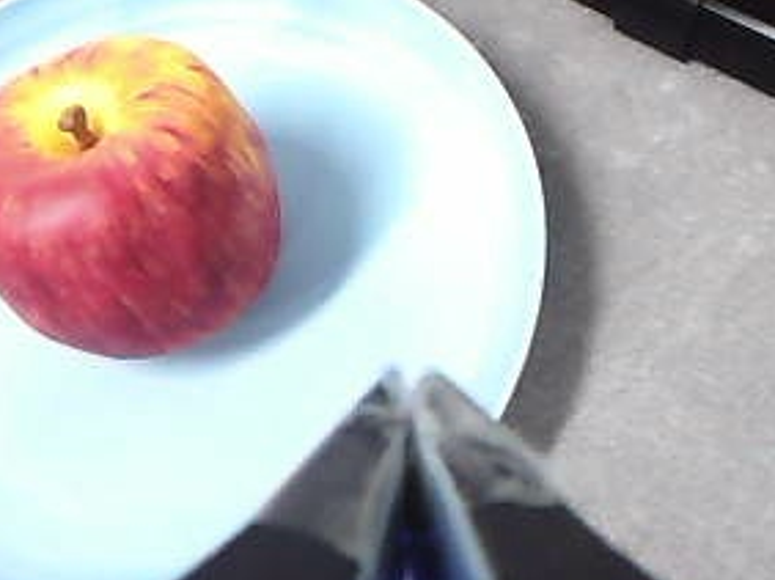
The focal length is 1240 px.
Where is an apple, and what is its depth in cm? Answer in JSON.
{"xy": [116, 196], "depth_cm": 26.2}
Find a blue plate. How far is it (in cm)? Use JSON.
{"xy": [394, 229], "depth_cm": 32.4}
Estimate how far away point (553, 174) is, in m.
0.332
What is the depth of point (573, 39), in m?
0.355
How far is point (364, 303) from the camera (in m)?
0.314
